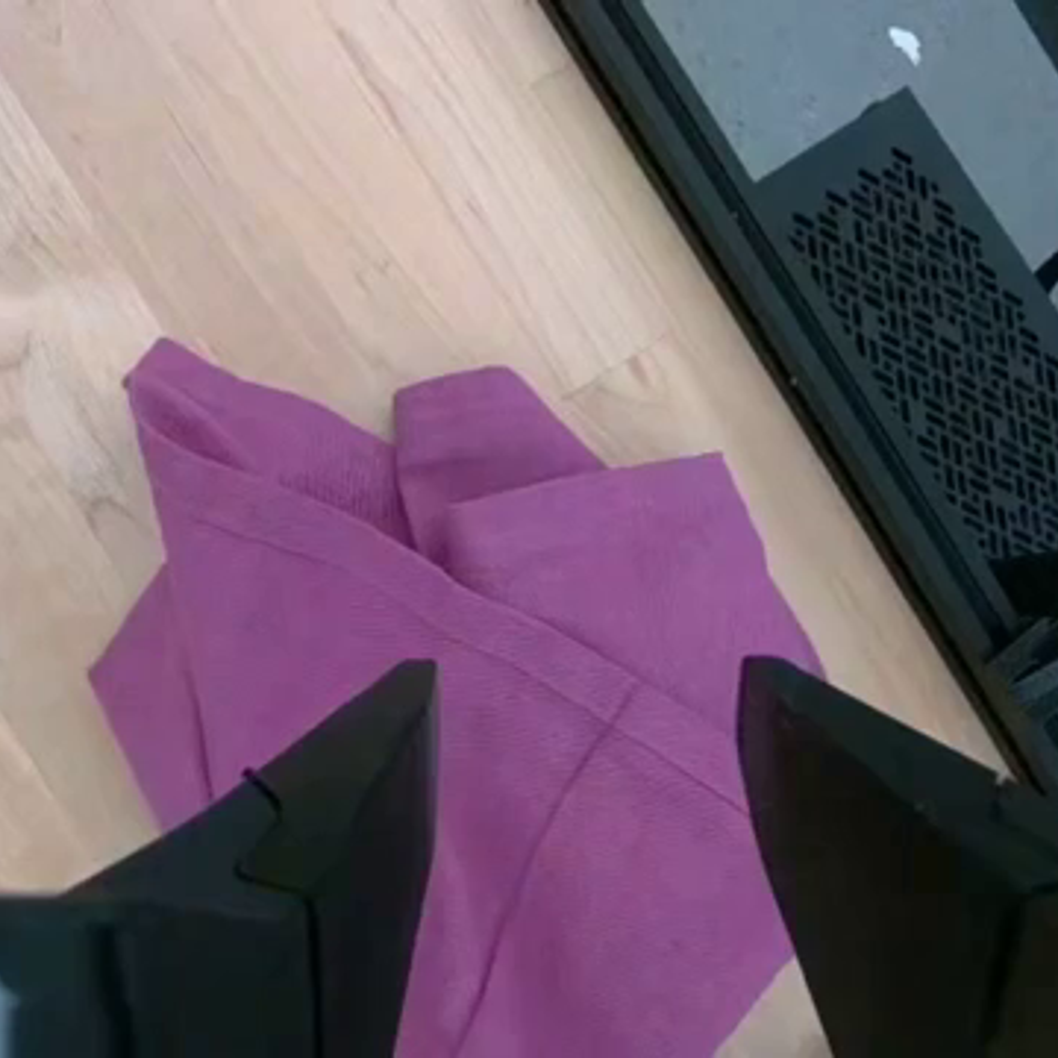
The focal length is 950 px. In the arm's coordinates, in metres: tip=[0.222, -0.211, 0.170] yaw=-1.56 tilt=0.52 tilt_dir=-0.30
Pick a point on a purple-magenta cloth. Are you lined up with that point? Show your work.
Purple-magenta cloth: at (465, 615)
Going straight down, the gripper lands at: (429, 679)
Offset right in the picture ≈ 0.006 m
Offset up in the picture ≈ 0.017 m
Picture right, in the arm's axes = (cos(yaw), sin(yaw)) = (cos(-1.56), sin(-1.56)) = (0.011, -1.000)
Picture up, in the arm's axes = (-sin(yaw), cos(yaw)) = (1.000, 0.011)
Move = offset right × picture right + offset up × picture up = 0.006 × (0.011, -1.000) + 0.017 × (1.000, 0.011) = (0.017, -0.006) m
New position = tip + move = (0.222, -0.211) + (0.017, -0.006) = (0.239, -0.217) m
Distance to move = √(0.017² + (-0.006)²) = 0.018 m
Lined up (within 0.02 m)? 0.018 < 0.02, so yes
